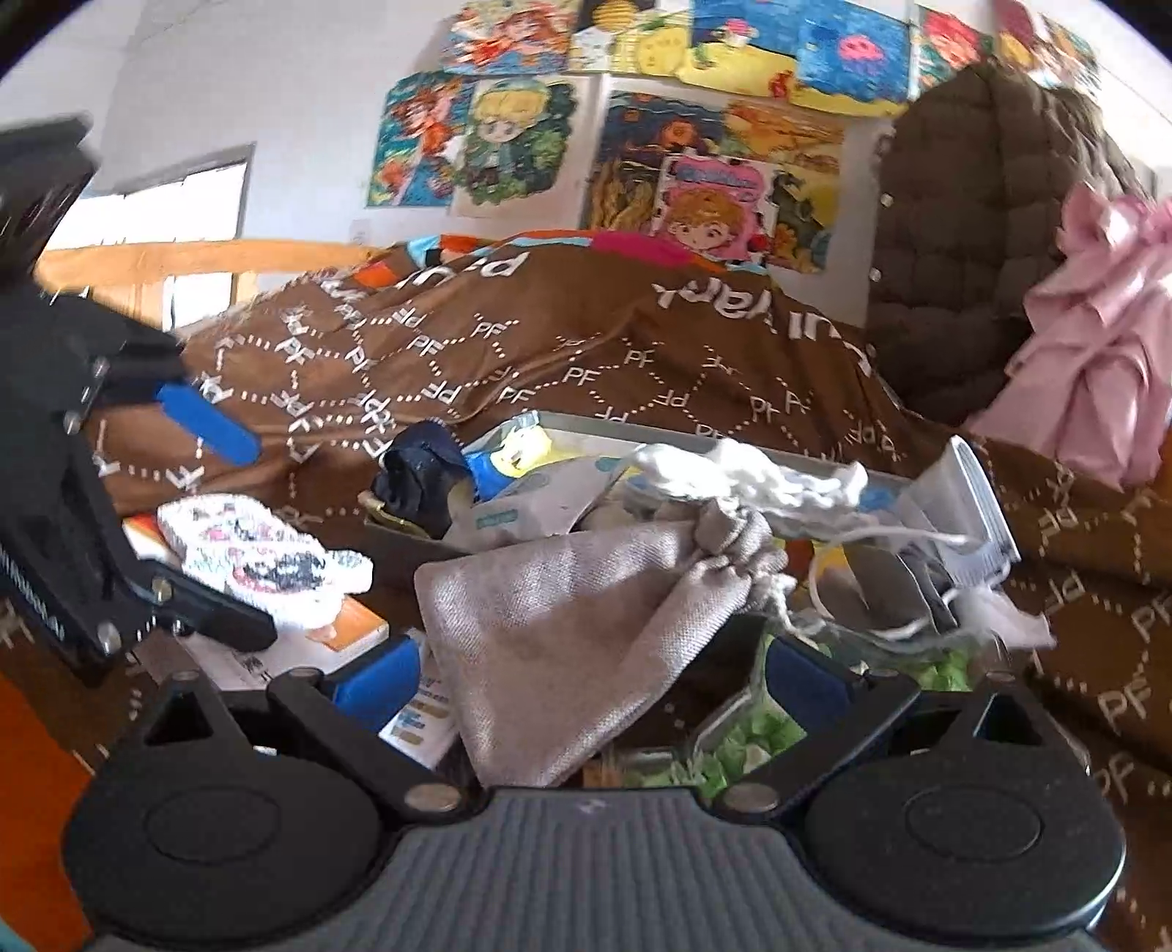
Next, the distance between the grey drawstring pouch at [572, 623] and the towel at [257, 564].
Around 0.122 metres, point to point.

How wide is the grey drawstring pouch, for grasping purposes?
About 0.099 metres, judging by the image.

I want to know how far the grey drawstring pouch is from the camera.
Maybe 0.194 metres.

